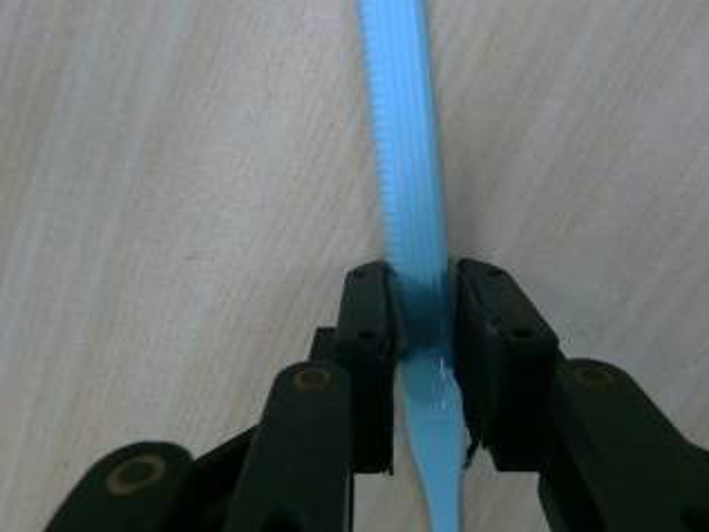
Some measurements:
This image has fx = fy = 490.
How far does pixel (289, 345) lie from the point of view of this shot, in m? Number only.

0.116

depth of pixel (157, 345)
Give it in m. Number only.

0.119

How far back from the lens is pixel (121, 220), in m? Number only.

0.112

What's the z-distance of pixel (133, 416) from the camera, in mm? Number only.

125

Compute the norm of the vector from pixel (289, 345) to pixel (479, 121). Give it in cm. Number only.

6.6

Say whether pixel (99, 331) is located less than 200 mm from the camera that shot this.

Yes.

